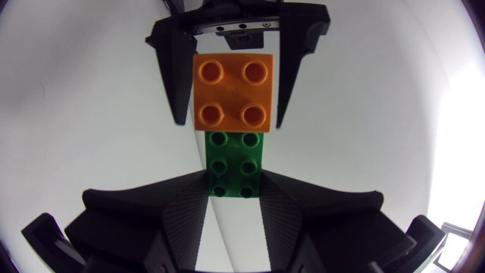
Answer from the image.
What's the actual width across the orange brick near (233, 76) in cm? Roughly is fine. 3
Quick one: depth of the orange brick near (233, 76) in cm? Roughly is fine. 8
